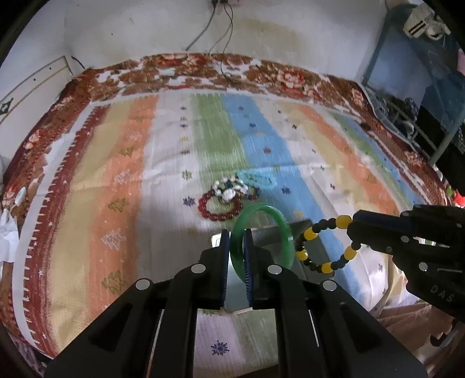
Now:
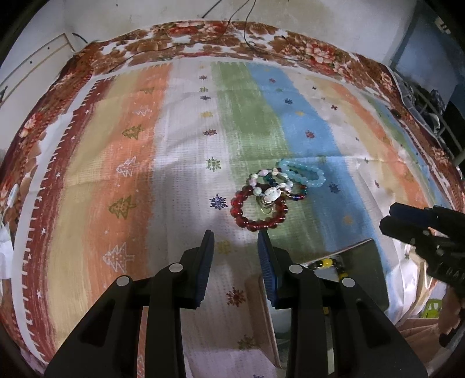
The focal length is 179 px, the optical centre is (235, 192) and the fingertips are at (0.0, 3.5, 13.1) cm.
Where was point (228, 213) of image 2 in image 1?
[196, 208]
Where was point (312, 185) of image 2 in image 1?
[264, 188]
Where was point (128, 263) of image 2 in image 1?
[121, 242]
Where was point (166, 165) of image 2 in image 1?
[152, 176]
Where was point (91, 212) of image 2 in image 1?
[93, 209]
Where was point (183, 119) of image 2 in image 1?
[166, 142]
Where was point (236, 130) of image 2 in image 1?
[205, 150]
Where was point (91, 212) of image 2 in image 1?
[94, 209]
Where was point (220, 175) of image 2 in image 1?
[191, 182]
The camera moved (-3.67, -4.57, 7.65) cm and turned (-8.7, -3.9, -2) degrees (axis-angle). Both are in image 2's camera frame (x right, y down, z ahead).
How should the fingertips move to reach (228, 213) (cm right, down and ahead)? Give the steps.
Same point in image 1: (196, 208)
Lens distortion: small
Without the rotation = (196, 208) rotated by (8.7, 3.9, 2) degrees = (209, 180)
Parallax in y = 180 - 213 = -33 px
Pixels from centre = 180 - 192 = -12 px
Depth = (focal length × move down - pixels from centre × move ahead) / parallax = (179 × (-4.57) - (-12) × 7.65) / (-33) = (-818.03 - (-91.8)) / (-33) = -726.23 / (-33) = 22.0 cm
Right of the camera = (x - centre x) × depth / focal length = (228 - 235) × 22.0 / 179 = -0.9 cm
Down from the camera = (y - centre y) × depth / focal length = (213 - 192) × 22.0 / 179 = 2.6 cm
From the fingertips = (right, down, depth) - fingertips = (-0.9, 2.6, 22.0) - (0.0, 3.5, 13.1) = (-0.9, -0.9, 8.9) cm
Between the fingers? no
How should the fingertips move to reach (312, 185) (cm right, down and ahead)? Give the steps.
Same point in image 1: (264, 188)
Lens distortion: too large to triangulate
Estimated depth ≈ 25.8 cm
Right of the camera ≈ 11.8 cm
Down from the camera ≈ -0.9 cm
From the fingertips = (right, down, depth) - fingertips = (11.8, -0.9, 25.8) - (0.0, 3.5, 13.1) = (11.8, -4.4, 12.7) cm
Between the fingers? no
